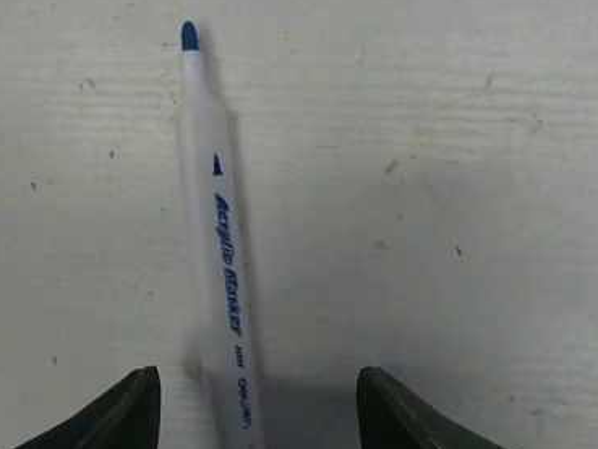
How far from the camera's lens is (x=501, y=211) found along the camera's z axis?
14.4 cm

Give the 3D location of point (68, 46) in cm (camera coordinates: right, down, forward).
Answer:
(-5.8, -4.4, 16.1)

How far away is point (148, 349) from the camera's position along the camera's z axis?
160 mm

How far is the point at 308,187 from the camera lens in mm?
151

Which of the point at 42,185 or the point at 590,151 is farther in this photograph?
the point at 42,185

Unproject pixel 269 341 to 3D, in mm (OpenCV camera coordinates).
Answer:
(-7, 29, 154)

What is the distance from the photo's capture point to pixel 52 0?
0.527ft

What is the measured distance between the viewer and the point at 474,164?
144 mm

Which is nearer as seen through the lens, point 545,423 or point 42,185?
point 545,423

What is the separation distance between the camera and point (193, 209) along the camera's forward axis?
146 mm

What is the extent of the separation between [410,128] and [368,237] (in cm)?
2.6

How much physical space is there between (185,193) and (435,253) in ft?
0.192

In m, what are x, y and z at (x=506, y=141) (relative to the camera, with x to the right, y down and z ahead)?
(0.045, -0.018, 0.143)

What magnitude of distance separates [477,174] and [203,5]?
0.074m

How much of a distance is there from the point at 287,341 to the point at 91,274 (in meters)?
0.054

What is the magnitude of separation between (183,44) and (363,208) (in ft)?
0.183

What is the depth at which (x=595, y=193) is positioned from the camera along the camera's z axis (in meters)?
0.140

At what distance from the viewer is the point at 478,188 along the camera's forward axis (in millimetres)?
144

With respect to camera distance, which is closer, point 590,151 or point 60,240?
point 590,151

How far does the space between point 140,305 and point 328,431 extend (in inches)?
2.24

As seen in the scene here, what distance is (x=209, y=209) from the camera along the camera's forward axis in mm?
145
